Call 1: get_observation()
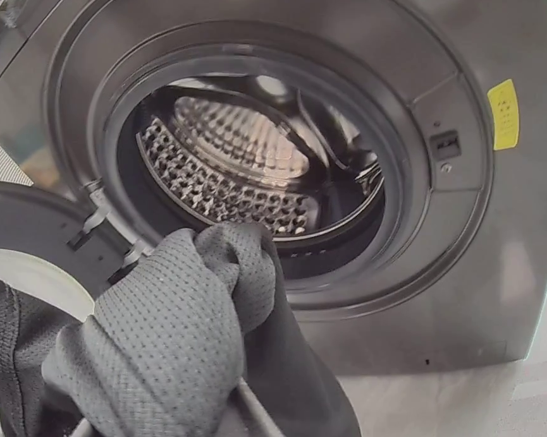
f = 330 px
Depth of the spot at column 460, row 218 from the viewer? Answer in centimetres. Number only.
30.0
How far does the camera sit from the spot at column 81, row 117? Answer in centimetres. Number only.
28.6
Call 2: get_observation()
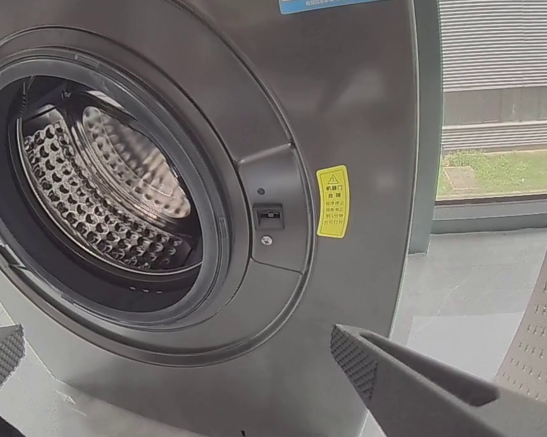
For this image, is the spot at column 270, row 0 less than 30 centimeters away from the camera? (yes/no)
Yes
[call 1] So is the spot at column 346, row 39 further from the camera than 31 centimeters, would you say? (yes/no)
No
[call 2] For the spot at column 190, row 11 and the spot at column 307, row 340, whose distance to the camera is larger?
spot at column 307, row 340
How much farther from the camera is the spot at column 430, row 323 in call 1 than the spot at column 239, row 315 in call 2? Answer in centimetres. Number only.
11.5
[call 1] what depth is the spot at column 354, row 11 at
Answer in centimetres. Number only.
18.9
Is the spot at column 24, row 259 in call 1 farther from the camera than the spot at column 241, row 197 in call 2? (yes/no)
Yes
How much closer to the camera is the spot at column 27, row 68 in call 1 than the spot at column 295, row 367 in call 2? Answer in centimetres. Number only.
10.2
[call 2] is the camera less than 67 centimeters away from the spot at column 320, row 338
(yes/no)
Yes
